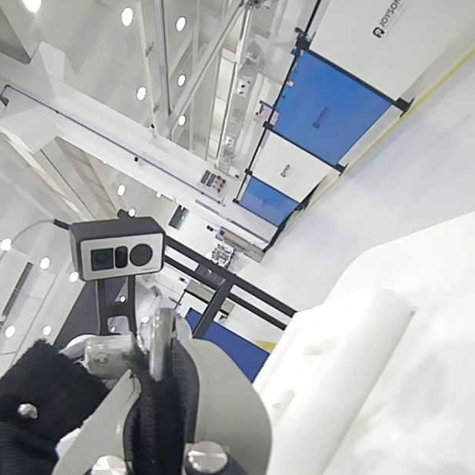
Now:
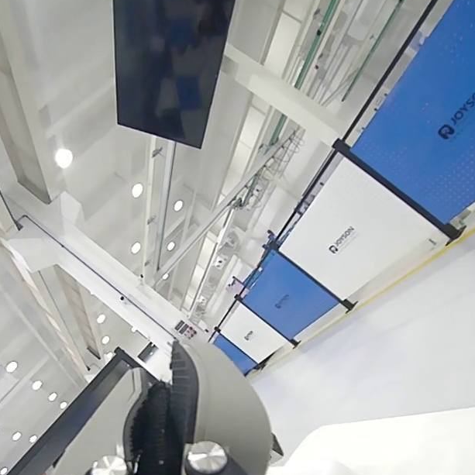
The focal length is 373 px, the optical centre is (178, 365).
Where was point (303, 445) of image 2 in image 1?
[345, 275]
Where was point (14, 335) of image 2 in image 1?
[37, 230]
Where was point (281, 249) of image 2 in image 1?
[313, 47]
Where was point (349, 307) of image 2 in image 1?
[404, 107]
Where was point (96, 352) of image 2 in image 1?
hidden
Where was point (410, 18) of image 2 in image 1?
out of view
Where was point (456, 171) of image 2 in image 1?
out of view
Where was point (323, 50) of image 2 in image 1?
out of view
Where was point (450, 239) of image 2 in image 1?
out of view
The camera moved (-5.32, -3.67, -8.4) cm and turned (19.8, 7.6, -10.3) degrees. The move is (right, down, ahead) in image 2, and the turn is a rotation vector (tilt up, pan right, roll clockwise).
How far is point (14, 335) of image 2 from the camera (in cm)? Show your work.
Same point in image 1: (37, 230)
Lens distortion: small
Corrected for the turn = (37, 230) rotated by (-19.8, -7.6, 10.3) degrees = (5, 334)
Parallax in x = 5 - 14 = -9 px, too small to triangulate
Estimated depth ≈ 554.6 cm
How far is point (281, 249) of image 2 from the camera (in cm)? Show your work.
Same point in image 1: (313, 47)
Lens distortion: too large to triangulate
Estimated depth ≈ 348.6 cm
